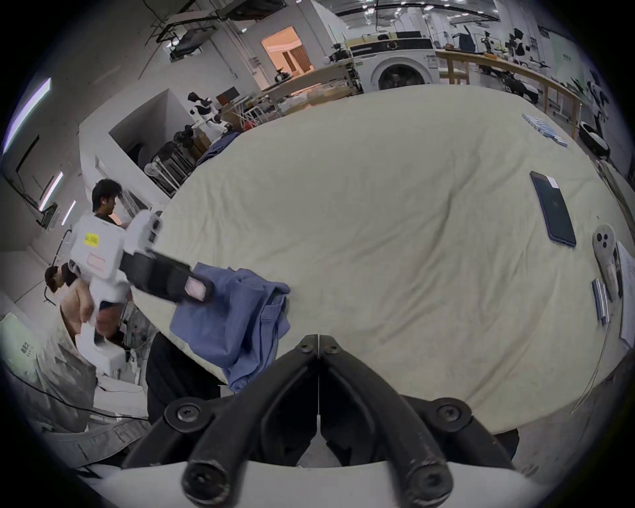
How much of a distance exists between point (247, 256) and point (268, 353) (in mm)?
195

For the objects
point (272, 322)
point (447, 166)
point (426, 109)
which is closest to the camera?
point (272, 322)

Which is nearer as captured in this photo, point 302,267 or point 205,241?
point 302,267

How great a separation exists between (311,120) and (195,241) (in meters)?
0.635

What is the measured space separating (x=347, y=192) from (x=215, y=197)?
18.36 inches

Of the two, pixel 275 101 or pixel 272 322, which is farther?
pixel 275 101

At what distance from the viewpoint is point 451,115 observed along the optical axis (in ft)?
1.169

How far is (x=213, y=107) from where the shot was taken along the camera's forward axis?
2669 mm

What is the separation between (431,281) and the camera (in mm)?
203

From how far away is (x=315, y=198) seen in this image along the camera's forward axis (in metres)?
0.361

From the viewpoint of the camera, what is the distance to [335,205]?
331mm

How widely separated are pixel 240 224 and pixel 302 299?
0.260 meters

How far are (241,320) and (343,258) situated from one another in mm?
167

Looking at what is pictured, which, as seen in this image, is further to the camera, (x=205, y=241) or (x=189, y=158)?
(x=189, y=158)

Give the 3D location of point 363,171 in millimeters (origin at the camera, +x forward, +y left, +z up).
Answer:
(351, -94, 168)

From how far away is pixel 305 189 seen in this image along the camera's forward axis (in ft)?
1.276

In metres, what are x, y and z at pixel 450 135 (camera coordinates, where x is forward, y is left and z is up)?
(0.314, -0.318, 0.284)

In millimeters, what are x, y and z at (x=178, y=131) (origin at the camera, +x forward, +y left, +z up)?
(3505, 3867, 3411)

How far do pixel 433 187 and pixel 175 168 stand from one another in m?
5.455

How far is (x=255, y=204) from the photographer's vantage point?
43.6 cm

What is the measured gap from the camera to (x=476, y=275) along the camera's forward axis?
0.586 ft

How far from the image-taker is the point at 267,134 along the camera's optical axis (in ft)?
2.482

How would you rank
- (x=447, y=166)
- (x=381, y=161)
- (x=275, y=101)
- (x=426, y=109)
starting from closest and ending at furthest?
(x=447, y=166) → (x=381, y=161) → (x=426, y=109) → (x=275, y=101)
